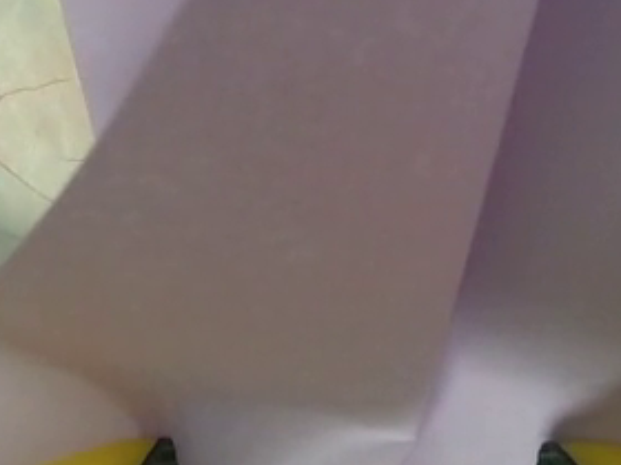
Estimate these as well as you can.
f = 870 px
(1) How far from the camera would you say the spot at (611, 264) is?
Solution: About 7.6 centimetres.
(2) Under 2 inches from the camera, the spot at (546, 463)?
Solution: no
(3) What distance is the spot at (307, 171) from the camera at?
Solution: Its depth is about 7.9 centimetres.
